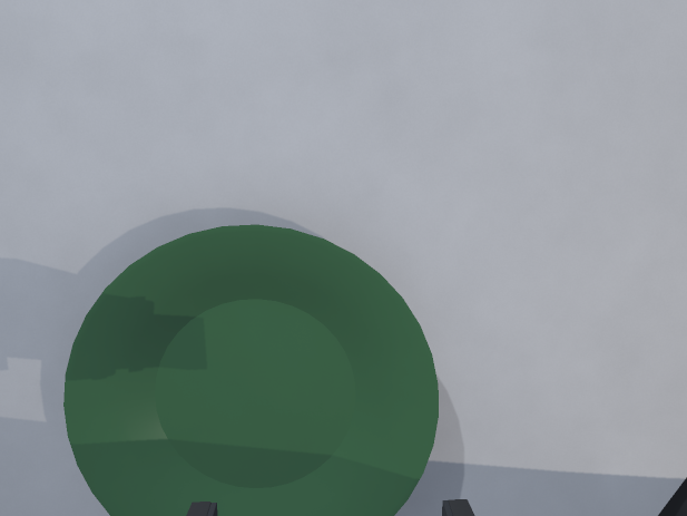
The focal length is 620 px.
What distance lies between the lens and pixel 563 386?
316 mm

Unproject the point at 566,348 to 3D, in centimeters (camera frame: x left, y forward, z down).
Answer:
(-11.1, 31.3, 4.5)

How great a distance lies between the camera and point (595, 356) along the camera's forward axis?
0.314 m

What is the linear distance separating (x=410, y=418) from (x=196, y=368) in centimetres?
10.6

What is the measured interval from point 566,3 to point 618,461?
22.9 cm

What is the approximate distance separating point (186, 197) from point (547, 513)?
24.7 cm

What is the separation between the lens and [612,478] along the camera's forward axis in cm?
32.7

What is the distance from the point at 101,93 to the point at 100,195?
47mm

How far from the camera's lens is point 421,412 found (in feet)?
0.969

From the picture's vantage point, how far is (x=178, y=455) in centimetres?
30.7

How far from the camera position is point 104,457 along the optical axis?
29.2cm

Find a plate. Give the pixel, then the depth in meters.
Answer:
[251,386], 0.303 meters

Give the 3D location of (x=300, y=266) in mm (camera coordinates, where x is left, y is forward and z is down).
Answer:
(20, 283, 4)

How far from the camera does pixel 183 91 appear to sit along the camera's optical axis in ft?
0.918

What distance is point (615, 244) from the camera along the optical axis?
304 millimetres
